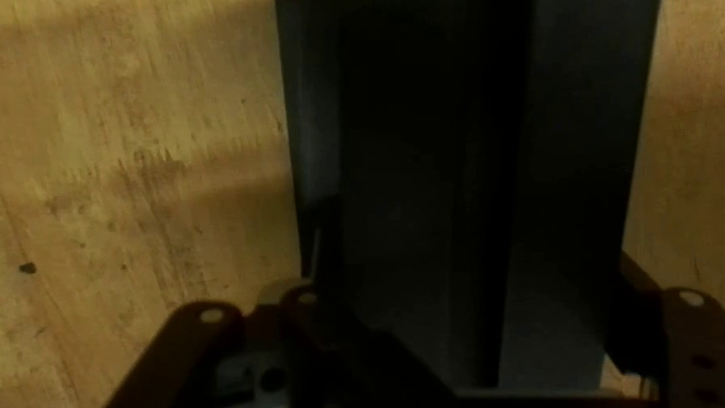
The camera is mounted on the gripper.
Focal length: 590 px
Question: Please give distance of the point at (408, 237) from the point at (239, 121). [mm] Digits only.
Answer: 116

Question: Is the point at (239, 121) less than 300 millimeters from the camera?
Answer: yes

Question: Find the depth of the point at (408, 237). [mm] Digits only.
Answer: 135

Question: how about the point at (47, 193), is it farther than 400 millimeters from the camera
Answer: no

